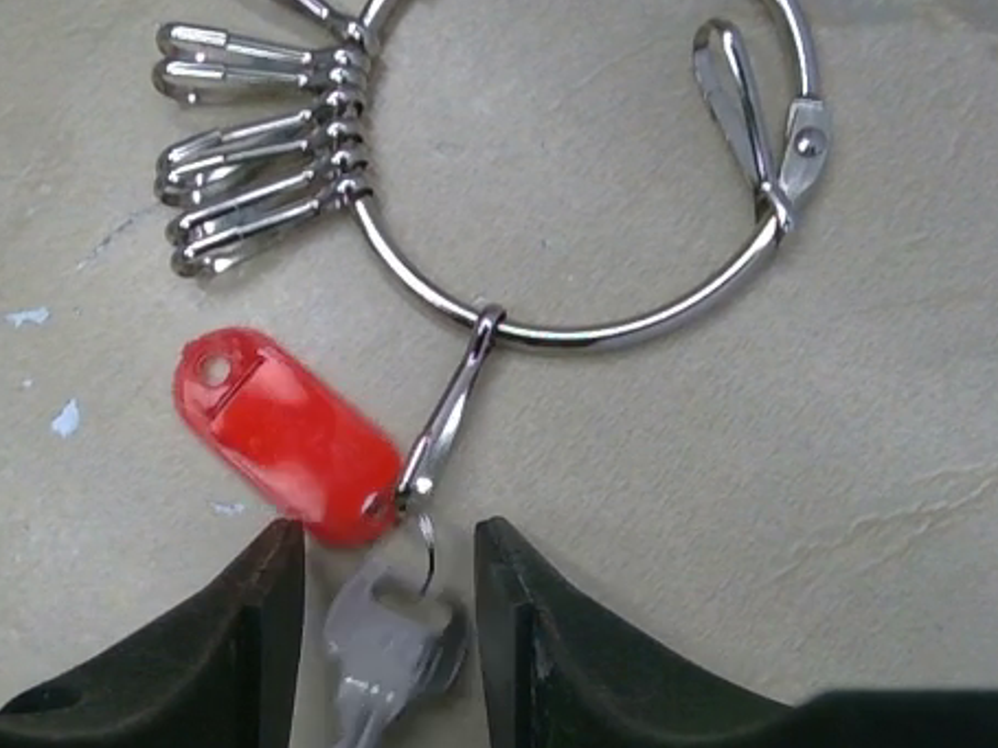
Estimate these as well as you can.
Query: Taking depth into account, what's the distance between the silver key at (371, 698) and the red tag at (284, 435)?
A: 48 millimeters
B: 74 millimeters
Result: A
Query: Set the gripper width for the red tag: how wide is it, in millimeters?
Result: 23 millimeters
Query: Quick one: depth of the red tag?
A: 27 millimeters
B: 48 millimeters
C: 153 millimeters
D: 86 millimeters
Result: C
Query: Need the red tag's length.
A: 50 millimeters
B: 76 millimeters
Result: A
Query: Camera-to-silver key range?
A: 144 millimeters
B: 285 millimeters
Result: A
